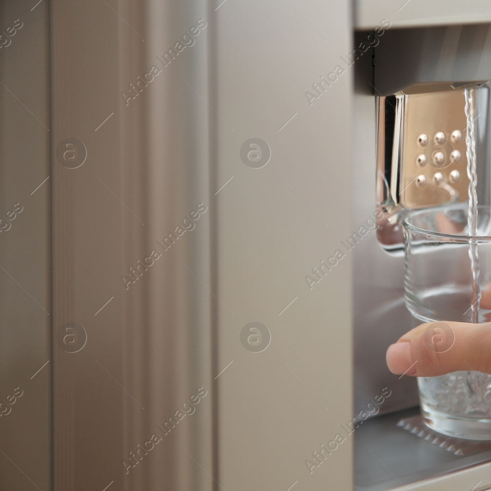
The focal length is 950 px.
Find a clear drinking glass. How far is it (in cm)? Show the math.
Location: (452, 299)
Edges: (472, 439), (478, 207)
Size in pixels = √((478 − 472)² + (439 − 207)²) = 232 px
Actual size ≈ 11.3 cm
Distance = focal length × actual size / size in pixels = 950 × 11.3 / 232 = 46.3 cm
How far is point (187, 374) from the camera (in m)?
0.355
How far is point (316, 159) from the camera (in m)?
0.362
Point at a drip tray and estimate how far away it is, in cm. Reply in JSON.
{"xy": [479, 445], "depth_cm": 45.2}
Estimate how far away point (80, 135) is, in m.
0.367
